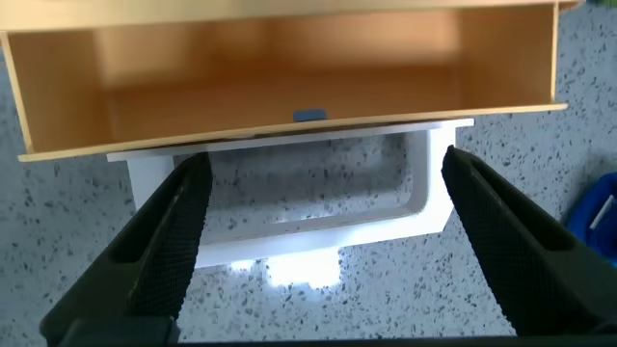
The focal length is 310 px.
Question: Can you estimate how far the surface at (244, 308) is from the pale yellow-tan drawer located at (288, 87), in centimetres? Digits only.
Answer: 13.4

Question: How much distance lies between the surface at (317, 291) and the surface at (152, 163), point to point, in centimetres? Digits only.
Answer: 12.5

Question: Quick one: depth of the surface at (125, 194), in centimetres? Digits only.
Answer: 16.9

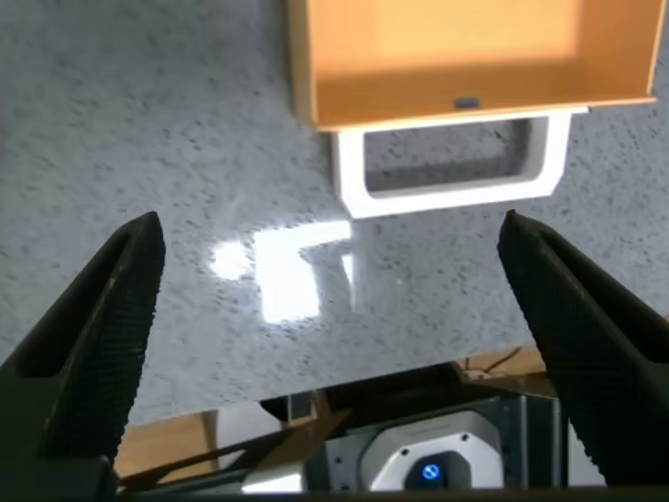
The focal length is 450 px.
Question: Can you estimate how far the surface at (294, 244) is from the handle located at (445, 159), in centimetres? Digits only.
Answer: 11.7

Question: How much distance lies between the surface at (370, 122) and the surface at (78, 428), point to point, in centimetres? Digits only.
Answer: 20.1

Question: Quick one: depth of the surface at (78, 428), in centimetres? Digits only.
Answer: 7.0

